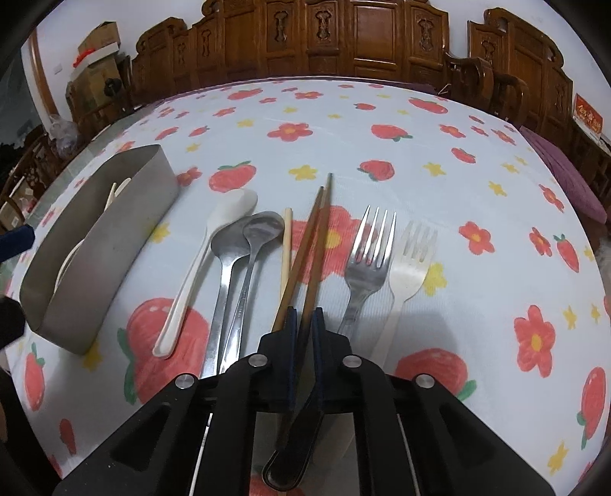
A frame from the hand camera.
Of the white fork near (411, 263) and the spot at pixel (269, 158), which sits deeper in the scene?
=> The spot at pixel (269, 158).
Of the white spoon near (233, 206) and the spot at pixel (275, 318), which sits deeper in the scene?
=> The white spoon near (233, 206).
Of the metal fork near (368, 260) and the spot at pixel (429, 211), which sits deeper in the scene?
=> The spot at pixel (429, 211).
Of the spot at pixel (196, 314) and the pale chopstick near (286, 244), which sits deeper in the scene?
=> The pale chopstick near (286, 244).
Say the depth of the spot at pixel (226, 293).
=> 5.6 in.
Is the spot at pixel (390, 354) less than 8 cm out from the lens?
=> No.
